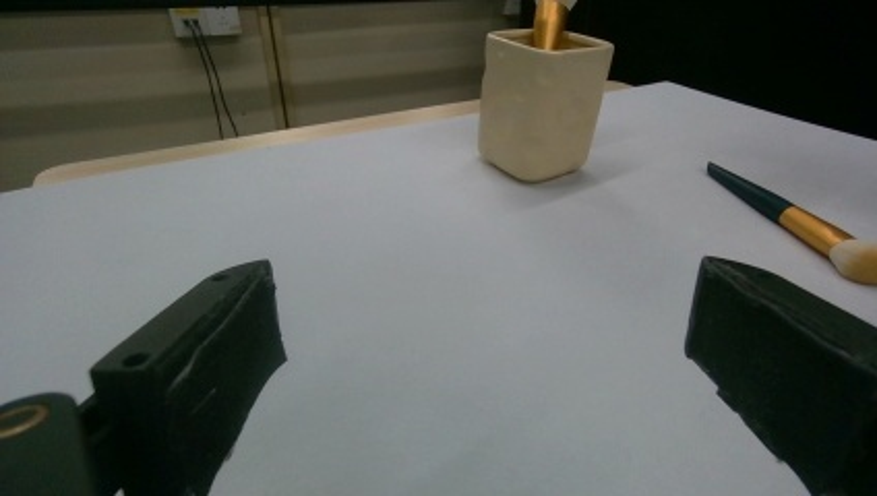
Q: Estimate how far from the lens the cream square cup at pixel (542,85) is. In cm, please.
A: 33.0 cm.
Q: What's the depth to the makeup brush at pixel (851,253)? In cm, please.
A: 28.7 cm.
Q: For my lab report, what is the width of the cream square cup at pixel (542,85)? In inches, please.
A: 3.7 in.
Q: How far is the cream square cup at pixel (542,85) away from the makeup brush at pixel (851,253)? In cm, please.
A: 23.0 cm.
